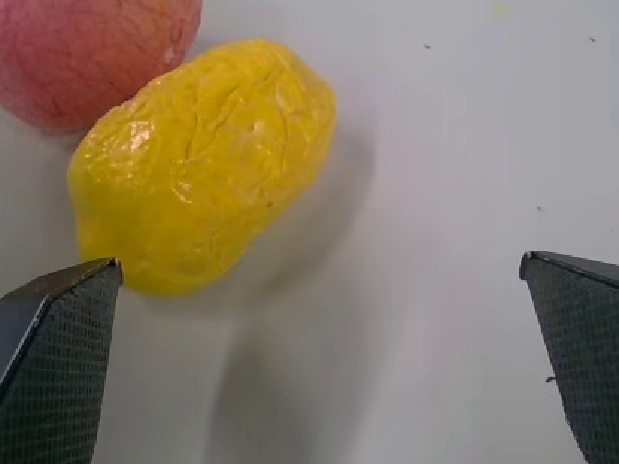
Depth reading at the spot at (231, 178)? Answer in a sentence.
Along the camera's viewing axis, the spot at (231, 178) is 13.3cm out.

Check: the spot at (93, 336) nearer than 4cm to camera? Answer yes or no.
no

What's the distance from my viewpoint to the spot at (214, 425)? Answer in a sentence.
Looking through the camera, the spot at (214, 425) is about 12.8cm away.

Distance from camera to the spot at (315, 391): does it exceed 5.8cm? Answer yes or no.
yes

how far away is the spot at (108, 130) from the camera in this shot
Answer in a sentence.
The range from the camera to the spot at (108, 130) is 13.0cm.

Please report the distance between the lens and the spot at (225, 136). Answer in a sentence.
From where the picture was taken, the spot at (225, 136) is about 13.4cm away.

